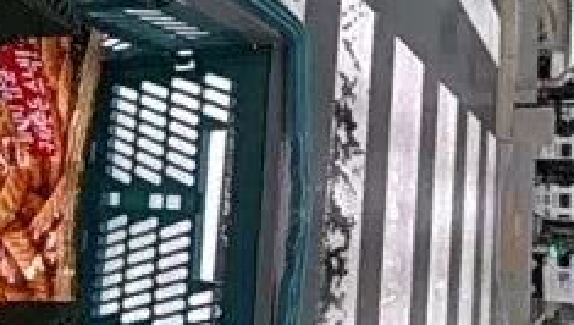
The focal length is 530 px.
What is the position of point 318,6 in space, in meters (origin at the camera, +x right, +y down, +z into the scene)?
(0.133, -0.664, 2.260)

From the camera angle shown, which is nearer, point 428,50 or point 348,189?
point 348,189

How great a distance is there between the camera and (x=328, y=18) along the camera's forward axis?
7.716ft

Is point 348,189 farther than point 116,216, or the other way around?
point 348,189

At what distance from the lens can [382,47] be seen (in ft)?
9.503

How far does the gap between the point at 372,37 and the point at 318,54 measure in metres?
0.633

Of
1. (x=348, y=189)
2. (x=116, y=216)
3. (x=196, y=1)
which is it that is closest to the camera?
(x=196, y=1)

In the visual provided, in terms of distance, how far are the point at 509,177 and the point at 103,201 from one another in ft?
21.673

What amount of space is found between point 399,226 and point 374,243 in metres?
0.411

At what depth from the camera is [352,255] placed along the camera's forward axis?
2.600m

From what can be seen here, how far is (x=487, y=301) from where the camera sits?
552.7 centimetres

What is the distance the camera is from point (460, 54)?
4453 mm

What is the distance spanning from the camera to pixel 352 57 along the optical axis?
2580mm

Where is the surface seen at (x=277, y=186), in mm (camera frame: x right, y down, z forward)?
(-5, 13, 279)

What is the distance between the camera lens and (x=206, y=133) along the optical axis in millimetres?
308

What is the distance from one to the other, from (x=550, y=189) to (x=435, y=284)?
5.219 m

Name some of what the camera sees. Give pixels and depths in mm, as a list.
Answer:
- snack bag (3, 218): 253 mm

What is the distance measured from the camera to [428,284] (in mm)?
3692
